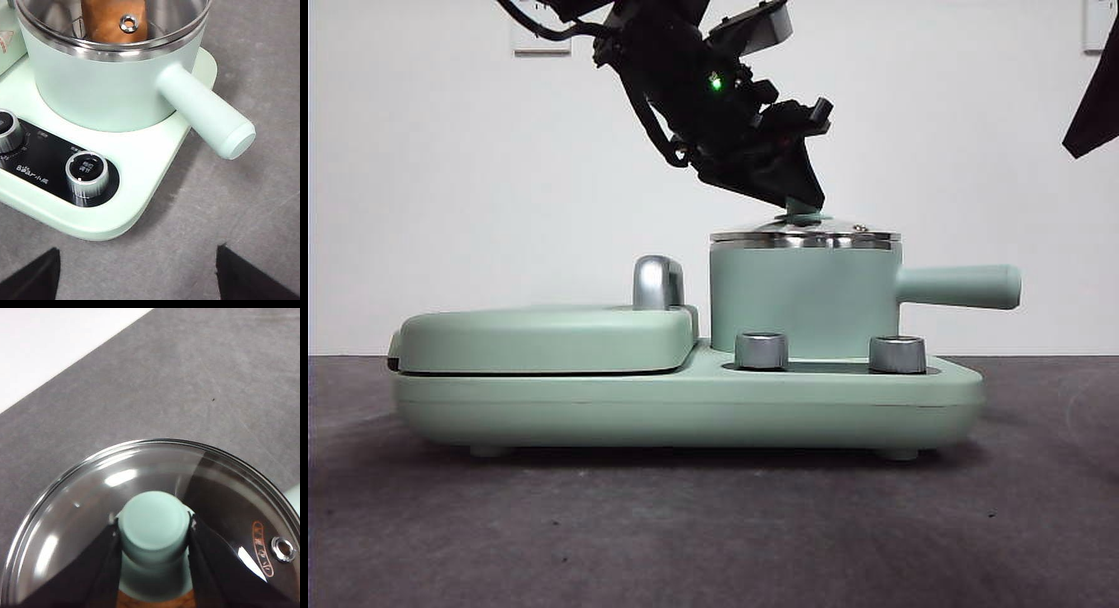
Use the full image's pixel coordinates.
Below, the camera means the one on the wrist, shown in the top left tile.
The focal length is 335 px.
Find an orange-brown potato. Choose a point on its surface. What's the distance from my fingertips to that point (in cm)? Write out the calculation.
Where the fingertips would meet: pixel (140, 258), depth ≈ 12.3 cm
Orange-brown potato: pixel (110, 18), depth ≈ 27.7 cm
Forward = object depth - fingertip depth = 27.7 - 12.3 = 15.4 cm
Right of the fingertips ≈ -2.3 cm
Down from the fingertips ≈ -16.0 cm
Total distance = √(forward² + right² + down²) = √(15.4² + (-2.3)² + (-16.0)²) = 22.3 cm
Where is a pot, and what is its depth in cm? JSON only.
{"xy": [110, 82], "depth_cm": 25.9}
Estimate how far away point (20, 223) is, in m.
0.312
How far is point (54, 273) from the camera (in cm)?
11.4
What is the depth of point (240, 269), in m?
0.101
